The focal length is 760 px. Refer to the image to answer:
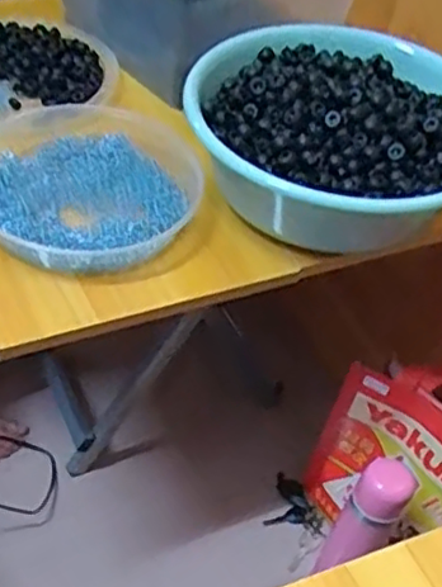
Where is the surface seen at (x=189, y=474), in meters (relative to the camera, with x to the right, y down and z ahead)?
(-0.045, 0.262, 1.061)

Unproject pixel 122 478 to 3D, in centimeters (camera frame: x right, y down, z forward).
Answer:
(-13.9, 26.2, 103.2)

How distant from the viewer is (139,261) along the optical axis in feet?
2.231

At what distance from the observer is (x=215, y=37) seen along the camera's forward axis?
0.792 meters

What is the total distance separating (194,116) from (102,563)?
559mm

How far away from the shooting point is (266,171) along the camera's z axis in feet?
2.192

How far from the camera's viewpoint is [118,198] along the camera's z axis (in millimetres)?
725

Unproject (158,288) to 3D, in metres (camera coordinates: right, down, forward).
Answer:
(-0.056, -0.002, 0.674)

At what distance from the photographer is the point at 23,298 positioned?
94.6cm

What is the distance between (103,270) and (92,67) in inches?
10.06

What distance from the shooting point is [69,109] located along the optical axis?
2.520 ft

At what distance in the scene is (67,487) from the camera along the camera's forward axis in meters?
1.003

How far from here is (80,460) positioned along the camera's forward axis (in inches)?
40.42

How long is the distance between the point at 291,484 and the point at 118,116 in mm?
537

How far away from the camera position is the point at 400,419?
2.940 ft

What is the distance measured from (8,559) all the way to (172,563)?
0.702 feet

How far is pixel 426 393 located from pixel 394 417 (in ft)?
0.174
